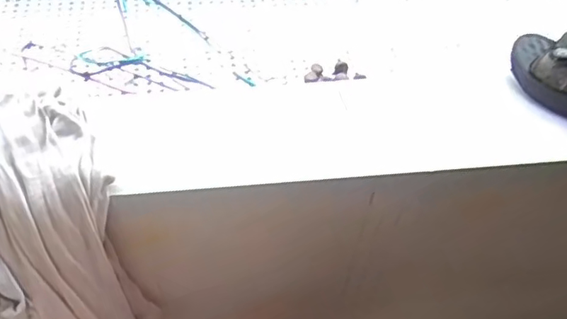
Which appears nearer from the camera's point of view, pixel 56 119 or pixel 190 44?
pixel 56 119

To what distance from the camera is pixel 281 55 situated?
2.834ft

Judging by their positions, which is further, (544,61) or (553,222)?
(553,222)

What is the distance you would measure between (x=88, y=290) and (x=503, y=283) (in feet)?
2.37

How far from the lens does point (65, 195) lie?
41.7cm

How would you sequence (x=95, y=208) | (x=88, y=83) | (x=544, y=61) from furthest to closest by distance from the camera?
1. (x=88, y=83)
2. (x=544, y=61)
3. (x=95, y=208)

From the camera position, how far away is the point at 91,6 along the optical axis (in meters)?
0.93

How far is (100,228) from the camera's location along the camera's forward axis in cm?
43.8

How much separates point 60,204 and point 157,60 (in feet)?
1.46

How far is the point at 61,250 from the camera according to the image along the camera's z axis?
420mm

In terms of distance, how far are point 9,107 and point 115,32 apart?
43.4 cm

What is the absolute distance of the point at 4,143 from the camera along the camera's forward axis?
423mm

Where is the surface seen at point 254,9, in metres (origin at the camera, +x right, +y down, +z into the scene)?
(-0.050, -0.248, 0.943)

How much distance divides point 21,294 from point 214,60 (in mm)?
504

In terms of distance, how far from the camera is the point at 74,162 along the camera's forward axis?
42.8cm

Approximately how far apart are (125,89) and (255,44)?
216 millimetres

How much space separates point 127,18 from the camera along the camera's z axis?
0.89 meters

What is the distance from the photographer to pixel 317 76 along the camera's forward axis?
0.82 metres

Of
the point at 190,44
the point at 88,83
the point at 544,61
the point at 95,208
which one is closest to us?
the point at 95,208

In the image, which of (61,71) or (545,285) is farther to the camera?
(545,285)

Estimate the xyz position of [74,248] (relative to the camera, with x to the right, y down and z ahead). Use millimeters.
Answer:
(-164, 70, 426)

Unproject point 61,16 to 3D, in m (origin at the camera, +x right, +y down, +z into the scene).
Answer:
(-0.361, -0.233, 0.900)
